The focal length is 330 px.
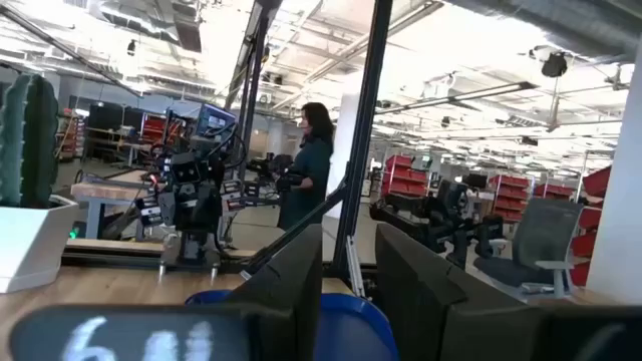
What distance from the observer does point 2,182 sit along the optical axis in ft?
1.730

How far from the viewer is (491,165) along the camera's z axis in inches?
195.07

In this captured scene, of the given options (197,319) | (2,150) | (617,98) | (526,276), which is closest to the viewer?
(197,319)

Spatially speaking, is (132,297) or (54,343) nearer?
(54,343)

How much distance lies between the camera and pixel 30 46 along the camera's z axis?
4295 mm

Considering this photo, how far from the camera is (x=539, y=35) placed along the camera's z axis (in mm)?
2621

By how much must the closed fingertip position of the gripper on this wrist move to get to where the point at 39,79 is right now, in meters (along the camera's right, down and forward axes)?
(-0.472, -0.188, 0.413)

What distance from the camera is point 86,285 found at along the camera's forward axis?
1.919ft

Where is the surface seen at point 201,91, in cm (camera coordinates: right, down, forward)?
(-181.7, -136.2, 481.1)

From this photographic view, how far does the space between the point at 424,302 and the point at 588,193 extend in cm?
389.4

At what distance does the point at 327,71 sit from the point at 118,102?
3043 millimetres

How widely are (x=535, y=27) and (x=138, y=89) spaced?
4.805 meters

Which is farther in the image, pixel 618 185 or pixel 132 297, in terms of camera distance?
pixel 618 185

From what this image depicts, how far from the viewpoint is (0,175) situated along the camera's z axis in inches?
20.73

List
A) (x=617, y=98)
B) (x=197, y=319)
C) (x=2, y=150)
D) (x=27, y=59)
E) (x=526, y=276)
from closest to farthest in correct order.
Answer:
(x=197, y=319) → (x=2, y=150) → (x=526, y=276) → (x=617, y=98) → (x=27, y=59)

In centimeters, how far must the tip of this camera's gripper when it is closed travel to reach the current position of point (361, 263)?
79.7

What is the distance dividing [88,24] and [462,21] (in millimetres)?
4781

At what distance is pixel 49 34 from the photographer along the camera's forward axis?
4337mm

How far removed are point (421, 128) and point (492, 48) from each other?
5.639 feet

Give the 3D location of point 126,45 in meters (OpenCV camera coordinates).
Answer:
(-2.779, -1.949, 4.548)

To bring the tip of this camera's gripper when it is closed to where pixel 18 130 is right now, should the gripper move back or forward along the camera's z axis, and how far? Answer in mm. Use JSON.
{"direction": "forward", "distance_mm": 406}

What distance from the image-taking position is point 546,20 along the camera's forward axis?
245.2 centimetres

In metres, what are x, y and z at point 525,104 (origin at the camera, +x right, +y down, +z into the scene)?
(2.907, -1.132, 4.638)

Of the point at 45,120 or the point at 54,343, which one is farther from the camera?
the point at 45,120

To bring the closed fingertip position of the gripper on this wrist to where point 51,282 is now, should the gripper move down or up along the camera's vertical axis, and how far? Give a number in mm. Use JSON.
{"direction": "down", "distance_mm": 158}

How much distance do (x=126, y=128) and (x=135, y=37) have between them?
1.308 metres

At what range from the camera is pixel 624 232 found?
2.427 m
